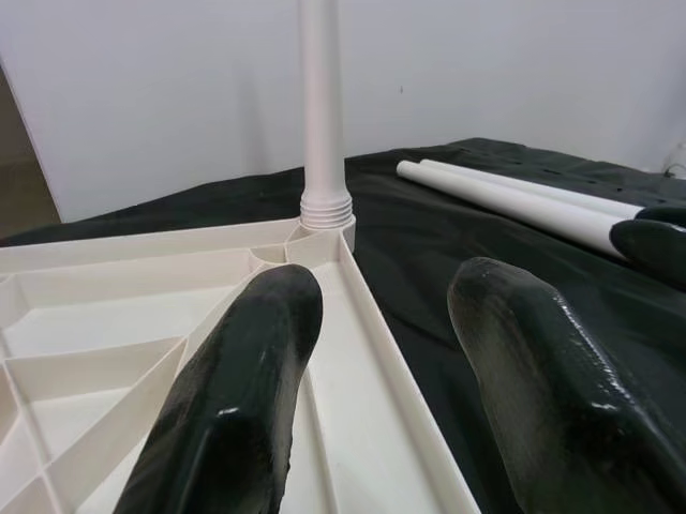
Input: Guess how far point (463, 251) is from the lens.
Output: In this image, the depth of point (463, 251) is roughly 438 mm.
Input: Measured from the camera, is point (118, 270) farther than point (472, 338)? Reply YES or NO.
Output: YES
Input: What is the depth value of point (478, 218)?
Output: The distance from the camera to point (478, 218) is 508 mm.
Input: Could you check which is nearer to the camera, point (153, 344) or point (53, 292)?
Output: Between point (153, 344) and point (53, 292), the one closer to the camera is point (153, 344).
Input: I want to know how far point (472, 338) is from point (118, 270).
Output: Between point (472, 338) and point (118, 270), the distance is 331 mm.
